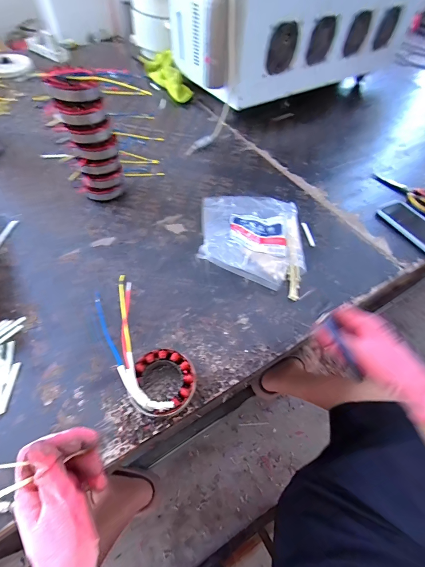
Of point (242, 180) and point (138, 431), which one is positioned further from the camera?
point (242, 180)

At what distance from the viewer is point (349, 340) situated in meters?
0.341

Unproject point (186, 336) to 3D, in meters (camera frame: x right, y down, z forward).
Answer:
(-0.041, 0.084, 0.440)

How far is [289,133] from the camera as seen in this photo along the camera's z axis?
3.088ft

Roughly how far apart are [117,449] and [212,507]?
1.935ft

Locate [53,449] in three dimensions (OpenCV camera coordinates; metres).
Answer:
(-0.145, 0.152, 0.253)

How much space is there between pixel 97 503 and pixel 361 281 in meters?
0.636

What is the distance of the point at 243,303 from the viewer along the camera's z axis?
0.476m

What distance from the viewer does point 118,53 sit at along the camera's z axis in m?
1.192

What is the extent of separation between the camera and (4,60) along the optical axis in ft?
3.116

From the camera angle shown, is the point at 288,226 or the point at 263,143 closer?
the point at 288,226

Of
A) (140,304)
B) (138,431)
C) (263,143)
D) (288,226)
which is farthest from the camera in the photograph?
(263,143)

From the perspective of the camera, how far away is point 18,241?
0.524 m

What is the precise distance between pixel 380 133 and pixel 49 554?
120.5 cm

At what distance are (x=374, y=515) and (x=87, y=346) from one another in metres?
0.472

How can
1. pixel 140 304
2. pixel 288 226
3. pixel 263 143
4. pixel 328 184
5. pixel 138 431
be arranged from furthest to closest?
pixel 263 143 > pixel 328 184 > pixel 288 226 > pixel 140 304 > pixel 138 431

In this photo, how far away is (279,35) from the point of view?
0.740 meters

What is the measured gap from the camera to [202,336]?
0.440 m

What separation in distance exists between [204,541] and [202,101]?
50.43 inches

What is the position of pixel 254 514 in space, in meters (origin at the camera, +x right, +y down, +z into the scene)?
(0.113, 0.625, 0.753)

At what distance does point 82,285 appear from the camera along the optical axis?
47.7 cm

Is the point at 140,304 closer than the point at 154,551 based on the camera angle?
Yes

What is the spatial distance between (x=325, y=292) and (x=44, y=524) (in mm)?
476
